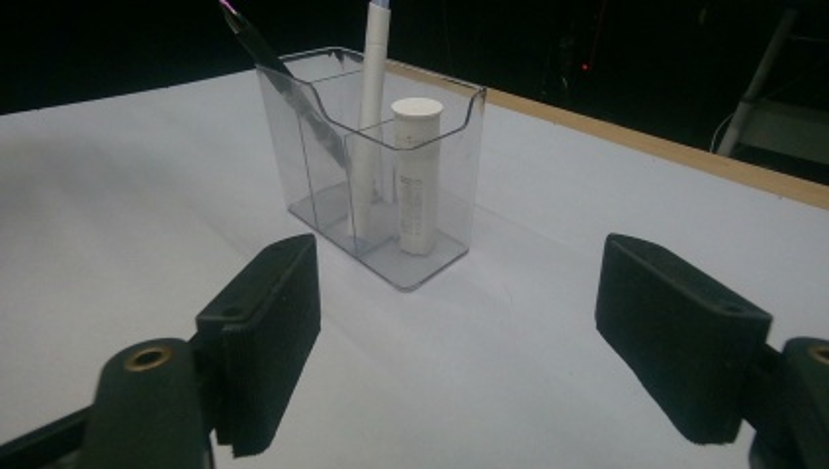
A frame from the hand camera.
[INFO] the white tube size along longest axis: 3.4 inches
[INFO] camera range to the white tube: 7.8 inches
